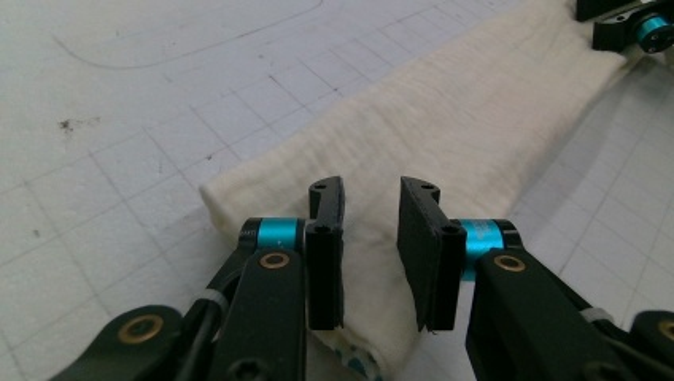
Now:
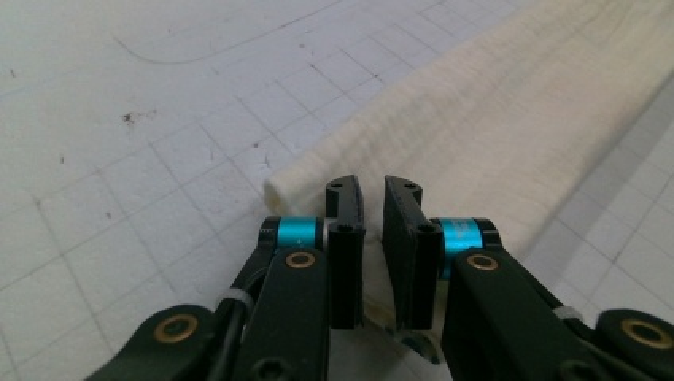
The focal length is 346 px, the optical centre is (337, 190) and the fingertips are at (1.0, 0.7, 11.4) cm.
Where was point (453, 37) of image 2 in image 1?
[411, 54]
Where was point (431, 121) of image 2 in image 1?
[380, 129]
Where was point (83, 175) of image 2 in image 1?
[8, 187]
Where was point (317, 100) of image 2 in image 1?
[275, 112]
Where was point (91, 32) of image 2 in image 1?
[25, 30]
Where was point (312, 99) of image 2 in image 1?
[270, 111]
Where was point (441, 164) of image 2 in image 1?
[392, 173]
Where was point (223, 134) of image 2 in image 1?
[174, 145]
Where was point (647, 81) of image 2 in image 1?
[580, 97]
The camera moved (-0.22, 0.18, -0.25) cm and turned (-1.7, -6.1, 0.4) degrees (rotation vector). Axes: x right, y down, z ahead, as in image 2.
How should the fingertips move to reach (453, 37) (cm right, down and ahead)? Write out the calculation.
In image 1: (411, 54)
Lens distortion: small
With the camera's turn undone = (411, 54) rotated by (1.7, 6.1, -0.4) degrees = (451, 37)
Shift in x = 451 − 453 = -2 px, too small to triangulate
Estimated depth ≈ 18.6 cm
Right of the camera = (x − centre x) × depth ÷ focal length = (453 − 337) × 18.6 ÷ 346 = 6.2 cm
Down from the camera = (y − centre y) × depth ÷ focal length = (37 − 190) × 18.6 ÷ 346 = -8.2 cm
From the fingertips = (right, down, depth) − fingertips = (6.2, -8.2, 18.6) − (1.0, 0.7, 11.4) = (5.2, -8.9, 7.2) cm
If I closed now, would that point be between the fingertips? no
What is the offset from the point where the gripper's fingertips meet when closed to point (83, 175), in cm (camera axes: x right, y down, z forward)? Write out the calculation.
In image 1: (8, 187)
Lens distortion: small
With the camera's turn undone = (8, 187) rotated by (1.7, 6.1, -0.4) degrees = (72, 179)
Shift in x = 72 − 83 = -11 px
Pixels from centre = 72 − 337 = -265 px
Depth = (focal length × move right − pixels from centre × move ahead) ÷ shift = (346 × (-0.22) − (-265) × (-0.25)) ÷ (-11) = (-76.12 − 66.25) ÷ (-11) = -142.37 ÷ (-11) = 12.9 cm
Right of the camera = (x − centre x) × depth ÷ focal length = (83 − 337) × 12.9 ÷ 346 = -9.5 cm
Down from the camera = (y − centre y) × depth ÷ focal length = (175 − 190) × 12.9 ÷ 346 = -0.6 cm
From the fingertips = (right, down, depth) − fingertips = (-9.5, -0.6, 12.9) − (1.0, 0.7, 11.4) = (-10.5, -1.3, 1.5) cm
If I closed now, would that point be between the fingertips? no
